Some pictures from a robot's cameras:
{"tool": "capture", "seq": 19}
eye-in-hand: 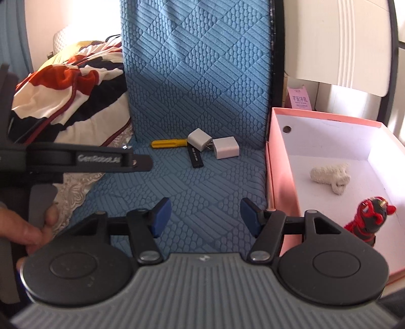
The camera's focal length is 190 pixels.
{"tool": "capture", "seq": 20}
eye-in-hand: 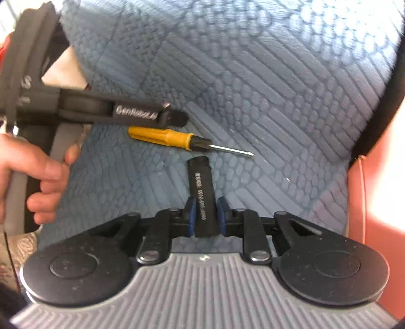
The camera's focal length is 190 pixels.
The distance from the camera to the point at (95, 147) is 24.5 cm.
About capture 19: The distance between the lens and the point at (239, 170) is 38.5 cm.
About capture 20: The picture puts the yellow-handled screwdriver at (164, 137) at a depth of 19.0 cm.
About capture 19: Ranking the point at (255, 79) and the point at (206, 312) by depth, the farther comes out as the point at (255, 79).
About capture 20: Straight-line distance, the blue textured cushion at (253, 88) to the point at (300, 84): 3.8 cm.
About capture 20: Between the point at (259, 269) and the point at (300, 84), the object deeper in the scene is the point at (300, 84).
